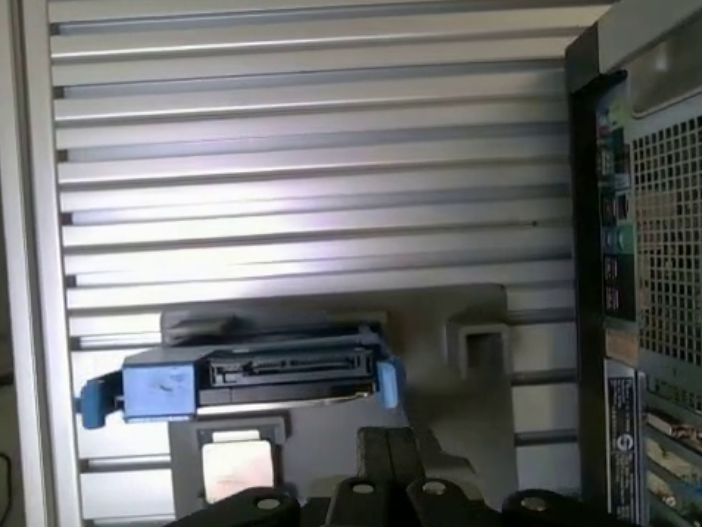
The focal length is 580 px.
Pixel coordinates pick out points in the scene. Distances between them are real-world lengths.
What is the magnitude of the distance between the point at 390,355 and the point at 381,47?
0.22 meters

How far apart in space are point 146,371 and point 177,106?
0.21m

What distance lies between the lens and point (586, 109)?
346 millimetres

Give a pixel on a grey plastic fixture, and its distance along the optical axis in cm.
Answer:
[476,409], 36.7 cm

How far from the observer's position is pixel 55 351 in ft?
1.20

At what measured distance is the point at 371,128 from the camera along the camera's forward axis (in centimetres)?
36.5

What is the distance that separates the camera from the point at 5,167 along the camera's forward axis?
361 millimetres

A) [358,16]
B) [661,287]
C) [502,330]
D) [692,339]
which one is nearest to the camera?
[692,339]

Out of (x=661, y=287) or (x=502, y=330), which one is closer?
(x=661, y=287)

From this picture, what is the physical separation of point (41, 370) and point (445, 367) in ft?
0.85

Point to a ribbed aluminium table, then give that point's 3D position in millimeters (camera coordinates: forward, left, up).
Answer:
[314, 86], at (364, 23, 111)

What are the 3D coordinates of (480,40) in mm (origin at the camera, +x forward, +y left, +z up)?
(364, -81, 140)

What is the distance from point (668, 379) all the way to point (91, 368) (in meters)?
0.33

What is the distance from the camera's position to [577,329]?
35.6 cm

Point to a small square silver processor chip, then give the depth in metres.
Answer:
(237,468), 0.348 metres

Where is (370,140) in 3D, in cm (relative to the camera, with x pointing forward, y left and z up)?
(36.5, -1.2, 7.7)

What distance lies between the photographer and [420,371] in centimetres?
36.7

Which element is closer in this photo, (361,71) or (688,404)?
(688,404)

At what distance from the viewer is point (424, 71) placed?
1.196 feet

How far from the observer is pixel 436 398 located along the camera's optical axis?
0.37 metres
